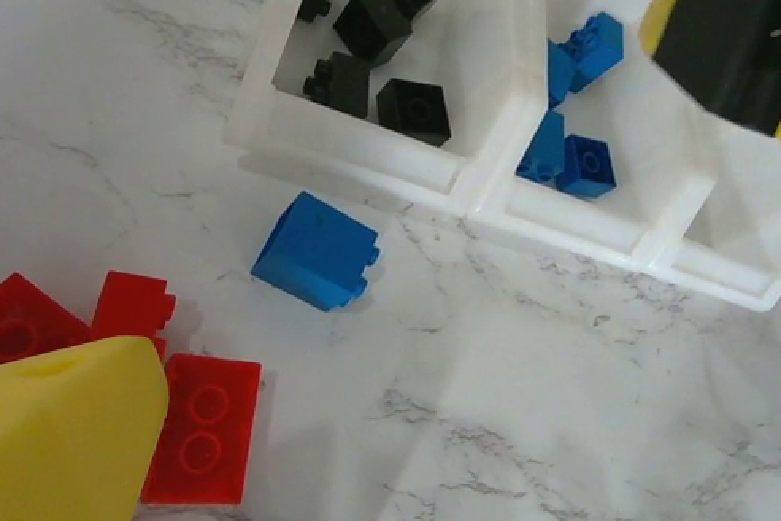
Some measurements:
1. In a per-half count of items, which half's total, right or left, does the red lego located at (202, 456) add to?
Left
2. If a reach ended at the blue lego located at (315, 258) instead of the blue brick located at (596, 43), which way must the arm go to fix it, left or right?
Right
3. In a camera frame with z pointing forward, is the z-offset from the blue brick located at (596, 43) to the red lego located at (202, 456) negative or positive?
Negative
4. If a torch held at the camera lights two identical objects, which ends up lit more weakly, the blue lego located at (315, 258) or the blue brick located at (596, 43)?
The blue brick
5. If you edit the photo so the blue brick located at (596, 43) and the red lego located at (202, 456) trade places, would the blue brick located at (596, 43) then be on the right or left of the red lego located at (202, 456)?
Left
6. Cutting away the image from the top down, is the blue lego located at (315, 258) gone before the red lego located at (202, 456)?
Yes
